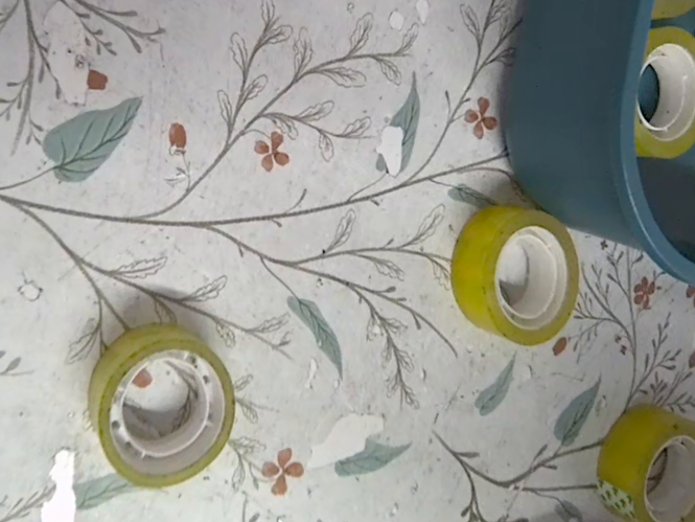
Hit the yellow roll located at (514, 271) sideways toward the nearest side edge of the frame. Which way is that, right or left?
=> Right.
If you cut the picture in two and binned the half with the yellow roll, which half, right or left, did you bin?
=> Right.
